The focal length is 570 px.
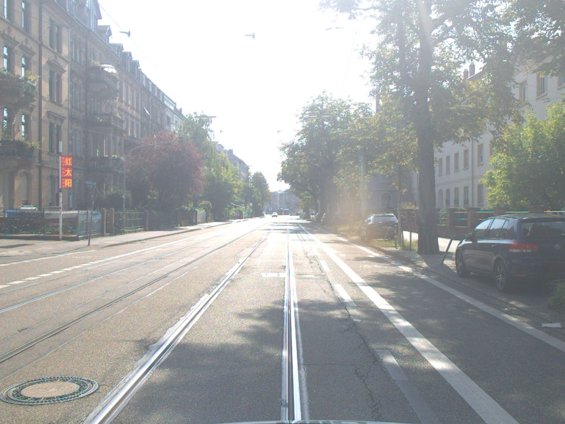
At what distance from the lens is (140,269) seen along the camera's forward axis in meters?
17.1

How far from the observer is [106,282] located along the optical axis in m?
13.6

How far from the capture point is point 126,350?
266 inches

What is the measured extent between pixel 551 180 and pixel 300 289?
58.6 ft

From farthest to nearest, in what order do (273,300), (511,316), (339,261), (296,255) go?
(296,255) > (339,261) > (273,300) > (511,316)

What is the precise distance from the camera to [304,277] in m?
14.7

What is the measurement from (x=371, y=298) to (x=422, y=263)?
7.61m

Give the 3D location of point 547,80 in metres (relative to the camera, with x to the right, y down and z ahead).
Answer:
(4.36, -2.06, 9.30)

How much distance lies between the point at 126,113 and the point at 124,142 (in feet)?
12.2

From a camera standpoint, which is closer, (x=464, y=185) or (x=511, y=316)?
(x=511, y=316)

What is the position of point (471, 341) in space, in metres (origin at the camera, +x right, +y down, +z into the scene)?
(2.45, 1.60, 7.38)

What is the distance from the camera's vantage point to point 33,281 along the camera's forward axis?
13808mm

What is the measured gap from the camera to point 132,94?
63.4 metres

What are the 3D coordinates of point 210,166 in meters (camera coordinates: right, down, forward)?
(-9.26, -5.51, 73.15)

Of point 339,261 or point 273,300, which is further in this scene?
point 339,261

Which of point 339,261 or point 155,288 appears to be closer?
point 155,288

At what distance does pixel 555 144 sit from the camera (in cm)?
2530

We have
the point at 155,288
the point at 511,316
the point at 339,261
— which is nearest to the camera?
the point at 511,316

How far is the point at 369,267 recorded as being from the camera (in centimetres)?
1740

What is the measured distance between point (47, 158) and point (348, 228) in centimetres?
2279

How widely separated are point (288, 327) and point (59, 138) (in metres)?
39.1

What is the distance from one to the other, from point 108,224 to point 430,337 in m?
30.9

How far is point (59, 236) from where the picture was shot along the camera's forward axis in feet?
98.0
